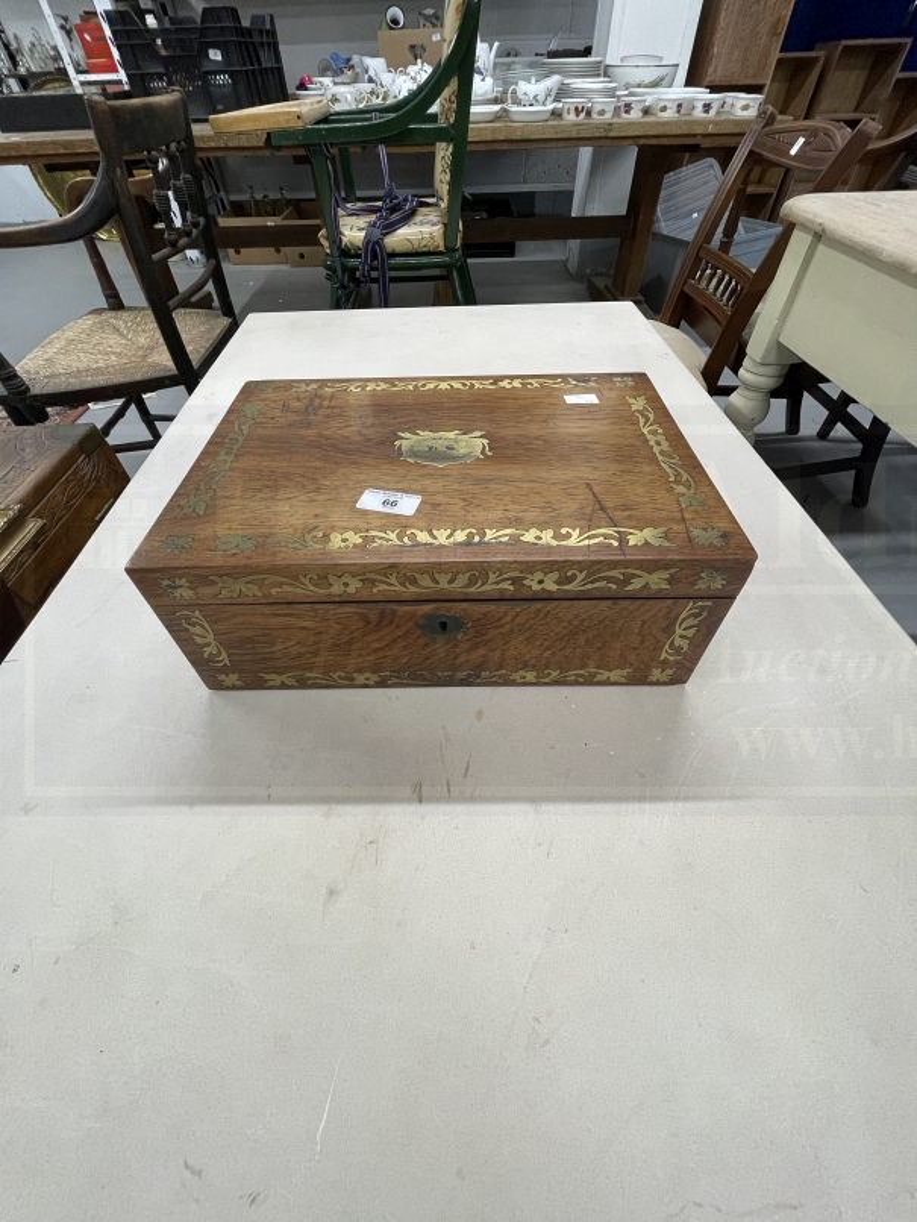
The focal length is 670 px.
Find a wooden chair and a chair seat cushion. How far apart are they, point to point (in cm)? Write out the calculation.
Wooden chair: pixel (711, 261), depth ~ 133.1 cm
Chair seat cushion: pixel (115, 349), depth ~ 140.1 cm
Gap across the image ~ 122.9 cm
Depth gap = 140.1 - 133.1 = 7.0 cm
Total distance = sqrt(gap across the image**2 + depth gap**2) = sqrt(122.9**2 + 7.0**2) = 123.1 cm
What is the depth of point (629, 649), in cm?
67.0
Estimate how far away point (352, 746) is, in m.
0.670
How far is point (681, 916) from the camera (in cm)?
56.3
